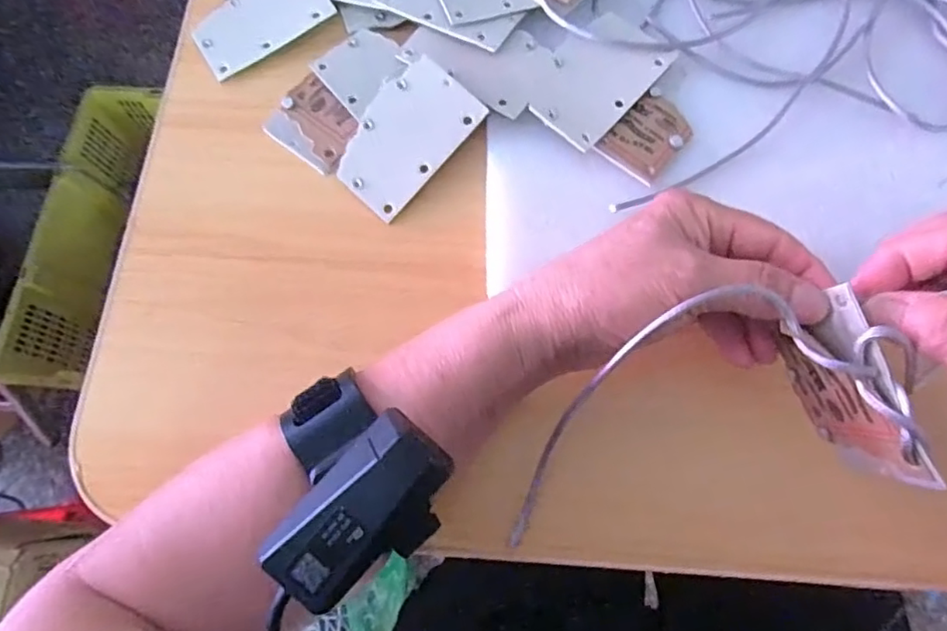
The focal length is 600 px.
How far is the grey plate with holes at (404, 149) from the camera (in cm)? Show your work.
Endpoints: (454, 78), (351, 191)
True size ≈ 8.7 cm
Size in pixels = √((454 − 351)² + (191 − 78)²) = 153 px
Depth = focal length × true size / size in pixels = 600 × 8.7 / 153 = 34.1 cm
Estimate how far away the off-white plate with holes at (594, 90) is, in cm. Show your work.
Endpoints: (638, 28), (551, 128)
True size ≈ 7.6 cm
Size in pixels = √((638 − 551)² + (128 − 28)²) = 133 px
Depth = focal length × true size / size in pixels = 600 × 7.6 / 133 = 34.3 cm
